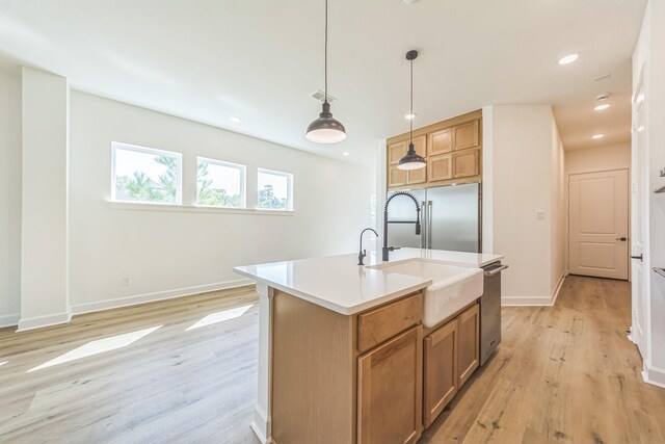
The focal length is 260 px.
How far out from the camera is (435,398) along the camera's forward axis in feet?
4.90

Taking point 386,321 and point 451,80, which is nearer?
point 386,321

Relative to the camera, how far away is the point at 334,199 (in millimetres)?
6395

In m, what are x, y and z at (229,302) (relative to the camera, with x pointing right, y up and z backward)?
(-1.51, -1.17, -3.83)

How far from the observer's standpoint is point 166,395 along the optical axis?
1.79m

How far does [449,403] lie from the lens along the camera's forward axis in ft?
5.61

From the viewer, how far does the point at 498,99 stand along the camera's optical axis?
345 cm

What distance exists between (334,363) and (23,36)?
375 centimetres

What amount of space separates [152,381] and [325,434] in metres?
1.60

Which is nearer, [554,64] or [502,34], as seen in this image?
[502,34]

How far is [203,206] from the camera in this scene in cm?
427

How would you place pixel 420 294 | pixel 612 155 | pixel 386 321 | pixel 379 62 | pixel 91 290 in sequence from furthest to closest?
pixel 612 155, pixel 91 290, pixel 379 62, pixel 420 294, pixel 386 321

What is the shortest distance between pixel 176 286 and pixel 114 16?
332cm

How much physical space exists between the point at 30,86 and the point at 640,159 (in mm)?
6074

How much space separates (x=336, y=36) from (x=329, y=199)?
13.7 feet

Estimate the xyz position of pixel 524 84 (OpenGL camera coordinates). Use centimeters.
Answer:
(225, 161, -308)

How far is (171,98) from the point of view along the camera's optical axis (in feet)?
11.3

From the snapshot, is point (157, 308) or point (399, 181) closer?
point (157, 308)

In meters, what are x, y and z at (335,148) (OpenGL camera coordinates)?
(0.06, 1.57, -5.58)

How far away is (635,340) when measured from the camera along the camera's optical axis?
2.48m

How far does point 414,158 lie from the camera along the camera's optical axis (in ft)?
8.46

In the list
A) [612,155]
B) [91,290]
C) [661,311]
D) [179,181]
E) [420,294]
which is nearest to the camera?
[420,294]

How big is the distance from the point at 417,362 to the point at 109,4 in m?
3.20
